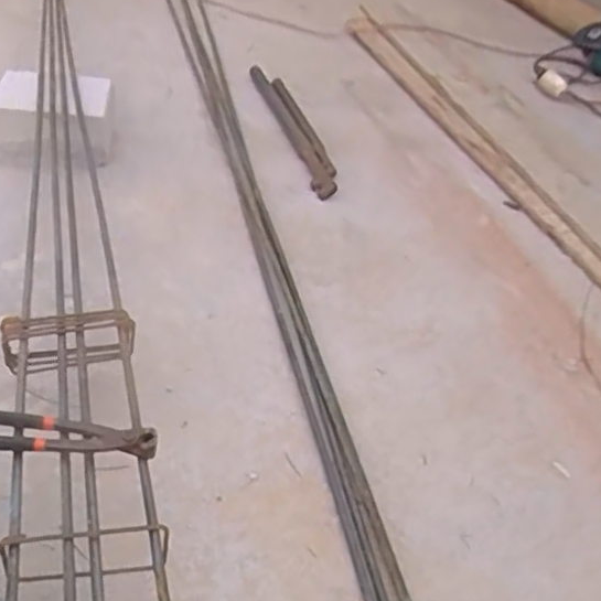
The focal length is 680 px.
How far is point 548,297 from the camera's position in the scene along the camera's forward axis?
140.4 cm

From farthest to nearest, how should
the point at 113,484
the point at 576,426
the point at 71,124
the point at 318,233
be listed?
1. the point at 318,233
2. the point at 71,124
3. the point at 576,426
4. the point at 113,484

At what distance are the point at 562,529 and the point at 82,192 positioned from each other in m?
0.837

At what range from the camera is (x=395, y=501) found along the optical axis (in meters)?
0.819

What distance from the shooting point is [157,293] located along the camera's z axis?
1.135 metres

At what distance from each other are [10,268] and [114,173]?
0.456m

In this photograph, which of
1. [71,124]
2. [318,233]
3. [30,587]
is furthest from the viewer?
[318,233]

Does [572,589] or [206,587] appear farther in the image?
[572,589]

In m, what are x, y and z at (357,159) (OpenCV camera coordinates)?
(0.121, -0.322, 1.780)

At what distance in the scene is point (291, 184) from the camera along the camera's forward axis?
1.645 m

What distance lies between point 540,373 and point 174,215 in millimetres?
694

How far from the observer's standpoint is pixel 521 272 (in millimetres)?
1459

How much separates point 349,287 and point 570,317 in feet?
1.291

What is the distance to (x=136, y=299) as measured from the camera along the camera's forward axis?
111.5cm

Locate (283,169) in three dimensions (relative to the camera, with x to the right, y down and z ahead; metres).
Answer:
(-0.051, -0.293, 1.692)

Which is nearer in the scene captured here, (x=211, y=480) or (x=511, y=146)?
(x=211, y=480)

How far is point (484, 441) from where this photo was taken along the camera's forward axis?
3.180 ft

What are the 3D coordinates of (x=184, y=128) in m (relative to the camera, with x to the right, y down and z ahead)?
(-0.300, -0.418, 1.788)

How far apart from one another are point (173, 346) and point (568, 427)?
1.952 ft

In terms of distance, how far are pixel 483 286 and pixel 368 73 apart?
98.0 cm

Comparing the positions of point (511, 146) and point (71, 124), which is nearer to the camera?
point (71, 124)

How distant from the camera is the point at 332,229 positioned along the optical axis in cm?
152.4

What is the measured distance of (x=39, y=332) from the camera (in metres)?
0.780
